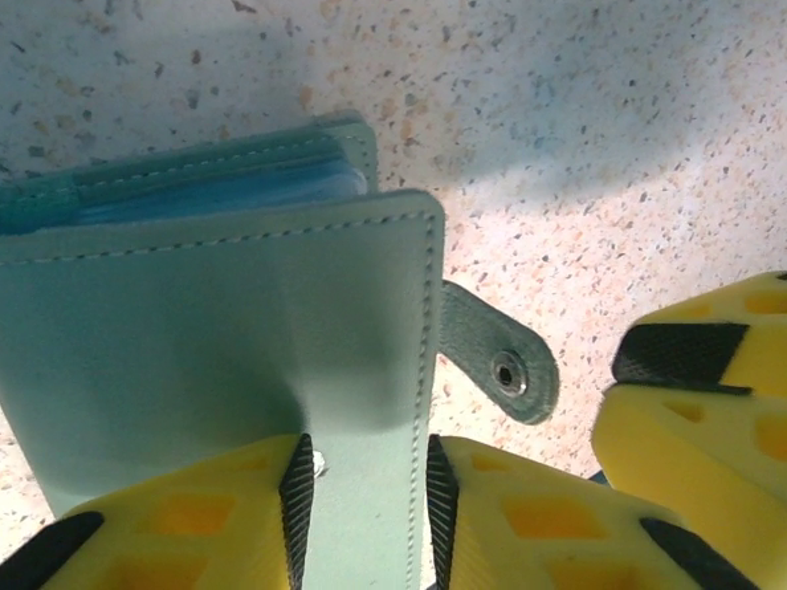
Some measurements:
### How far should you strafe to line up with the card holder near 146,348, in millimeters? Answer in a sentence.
The sideways correction needed to align the end effector with the card holder near 146,348 is 35 millimeters to the left.

